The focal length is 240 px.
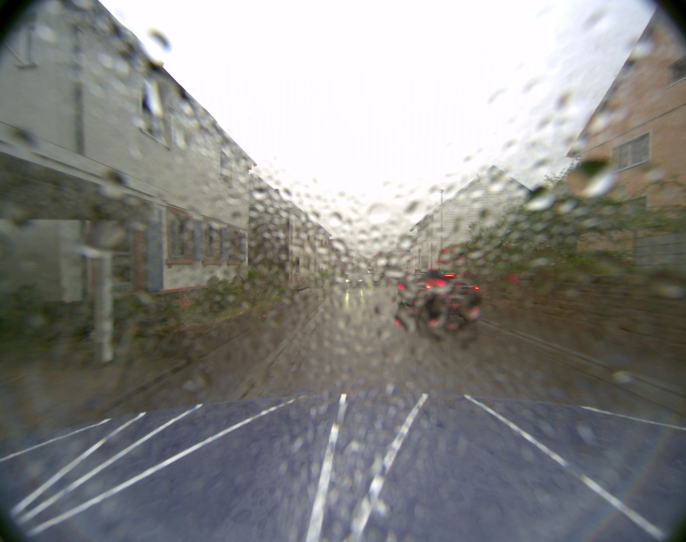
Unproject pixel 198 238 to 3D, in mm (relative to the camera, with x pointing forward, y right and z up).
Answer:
(8282, -5000, 1228)

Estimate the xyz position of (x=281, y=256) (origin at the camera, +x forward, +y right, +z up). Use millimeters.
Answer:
(18382, -4777, 1278)

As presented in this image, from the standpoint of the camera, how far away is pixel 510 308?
326 inches

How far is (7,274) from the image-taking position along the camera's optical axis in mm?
4515

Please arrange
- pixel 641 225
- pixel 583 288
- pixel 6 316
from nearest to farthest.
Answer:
pixel 6 316 < pixel 583 288 < pixel 641 225

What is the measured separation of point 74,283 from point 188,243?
341 cm

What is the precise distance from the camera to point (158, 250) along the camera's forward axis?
6.68 meters

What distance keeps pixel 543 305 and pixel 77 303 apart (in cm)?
1101

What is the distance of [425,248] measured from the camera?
26421 millimetres

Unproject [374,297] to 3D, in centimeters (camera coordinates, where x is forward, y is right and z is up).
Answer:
(1520, 189, -148)

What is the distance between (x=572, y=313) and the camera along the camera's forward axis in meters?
5.92

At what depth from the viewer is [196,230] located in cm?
818

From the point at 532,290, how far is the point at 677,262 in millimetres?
2885

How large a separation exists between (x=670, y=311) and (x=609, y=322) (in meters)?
0.99

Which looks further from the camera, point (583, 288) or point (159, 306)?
point (159, 306)

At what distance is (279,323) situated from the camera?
24.8 ft

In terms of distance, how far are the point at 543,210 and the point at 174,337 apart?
38.5 feet

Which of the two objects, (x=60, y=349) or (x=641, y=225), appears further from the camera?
(x=641, y=225)

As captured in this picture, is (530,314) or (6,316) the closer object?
(6,316)

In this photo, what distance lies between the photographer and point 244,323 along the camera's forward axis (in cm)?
597

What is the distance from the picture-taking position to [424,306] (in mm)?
6347

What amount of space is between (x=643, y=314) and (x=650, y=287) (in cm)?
52

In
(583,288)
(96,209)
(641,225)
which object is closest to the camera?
(96,209)
